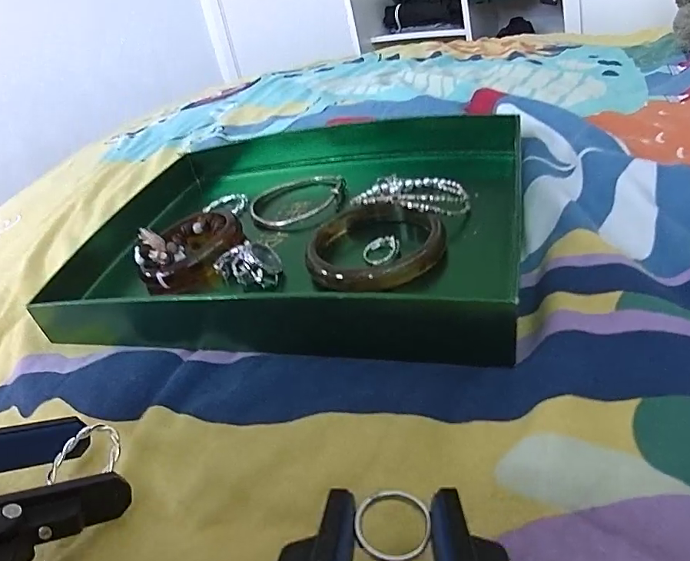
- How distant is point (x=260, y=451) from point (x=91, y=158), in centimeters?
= 87.6
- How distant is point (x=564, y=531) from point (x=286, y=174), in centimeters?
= 34.6
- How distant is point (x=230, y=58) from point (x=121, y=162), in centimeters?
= 215.8
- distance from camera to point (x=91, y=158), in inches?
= 32.7
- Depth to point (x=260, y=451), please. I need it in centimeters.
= 17.0
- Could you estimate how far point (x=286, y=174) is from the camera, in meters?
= 0.394
